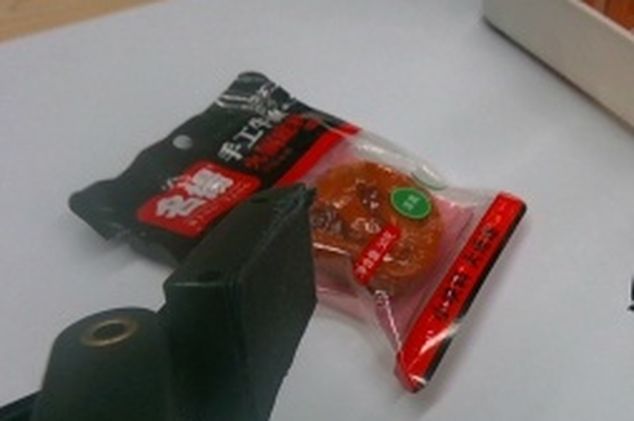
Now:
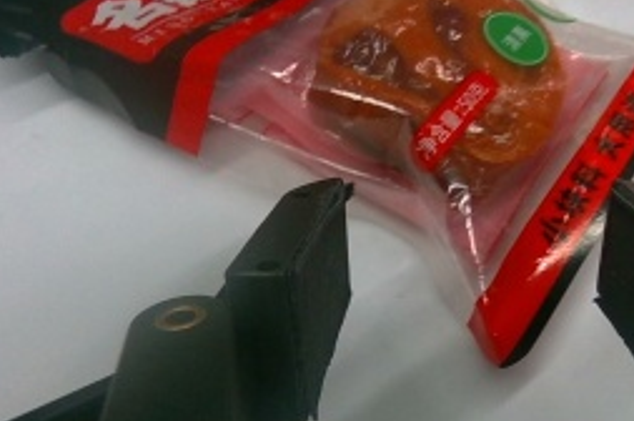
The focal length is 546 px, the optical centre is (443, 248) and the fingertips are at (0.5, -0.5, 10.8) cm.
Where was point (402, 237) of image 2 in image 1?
[351, 325]
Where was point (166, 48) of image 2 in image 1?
[206, 227]
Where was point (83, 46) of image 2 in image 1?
[154, 229]
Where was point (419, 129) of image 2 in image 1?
[356, 261]
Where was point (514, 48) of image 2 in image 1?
[410, 209]
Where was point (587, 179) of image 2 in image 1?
[459, 280]
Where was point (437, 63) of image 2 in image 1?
[364, 222]
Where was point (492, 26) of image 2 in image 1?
[396, 197]
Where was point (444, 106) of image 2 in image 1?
[370, 247]
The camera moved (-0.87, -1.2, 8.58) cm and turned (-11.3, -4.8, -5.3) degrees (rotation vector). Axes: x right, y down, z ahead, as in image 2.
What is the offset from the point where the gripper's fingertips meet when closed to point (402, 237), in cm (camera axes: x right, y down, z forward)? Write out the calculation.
Same point in image 1: (351, 325)
Lens distortion: small
Corrected for the turn = (351, 325) rotated by (11.3, 4.8, 5.3) degrees = (396, 210)
Disparity in y = 210 - 237 = -27 px
Pixels from centre = 210 - 248 = -38 px
Depth = (focal length * move down - pixels from centre * move ahead) / disparity = (546 * (-1.2) - (-38) * 8.58) / (-27) = (-655.2 - (-326.04)) / (-27) = -329.16 / (-27) = 12.2 cm
Right of the camera = (x - centre x) * depth / focal length = (402 - 443) * 12.2 / 546 = -0.9 cm
Down from the camera = (y - centre y) * depth / focal length = (237 - 248) * 12.2 / 546 = -0.2 cm
Offset = (right, down, depth) - fingertips = (-0.9, -0.2, 12.2) - (0.5, -0.5, 10.8) = (-1.4, 0.3, 1.4) cm
If I closed now, would that point be between the fingertips? maybe
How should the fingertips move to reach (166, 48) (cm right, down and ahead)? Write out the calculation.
Same point in image 1: (206, 227)
Lens distortion: small
Corrected for the turn = (206, 227) rotated by (11.3, 4.8, 5.3) degrees = (260, 99)
Disparity in x = 260 - 166 = 94 px
Pixels from centre = 260 - 443 = -183 px
Depth = (focal length * move right - pixels from centre * move ahead) / disparity = (546 * (-0.87) - (-183) * 8.58) / 94 = (-475.02 - (-1570.14)) / 94 = 1095.12 / 94 = 11.7 cm
Right of the camera = (x - centre x) * depth / focal length = (166 - 443) * 11.7 / 546 = -5.9 cm
Down from the camera = (y - centre y) * depth / focal length = (48 - 248) * 11.7 / 546 = -4.3 cm
Offset = (right, down, depth) - fingertips = (-5.9, -4.3, 11.7) - (0.5, -0.5, 10.8) = (-6.4, -3.8, 0.9) cm
If I closed now, would that point be between the fingertips? no
